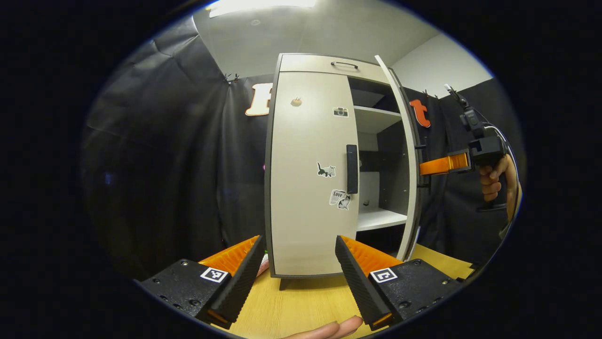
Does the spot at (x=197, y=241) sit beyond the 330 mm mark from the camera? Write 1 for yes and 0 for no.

1

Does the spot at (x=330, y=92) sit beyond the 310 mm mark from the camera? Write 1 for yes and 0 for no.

1

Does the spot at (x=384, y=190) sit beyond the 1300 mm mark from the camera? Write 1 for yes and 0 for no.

0

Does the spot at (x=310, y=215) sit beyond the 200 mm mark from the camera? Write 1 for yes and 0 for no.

1

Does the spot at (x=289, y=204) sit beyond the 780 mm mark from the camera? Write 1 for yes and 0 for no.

0

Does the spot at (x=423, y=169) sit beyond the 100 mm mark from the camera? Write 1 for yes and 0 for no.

1

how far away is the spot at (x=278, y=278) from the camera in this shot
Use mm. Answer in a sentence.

The camera is separated from the spot at (x=278, y=278) by 458 mm.

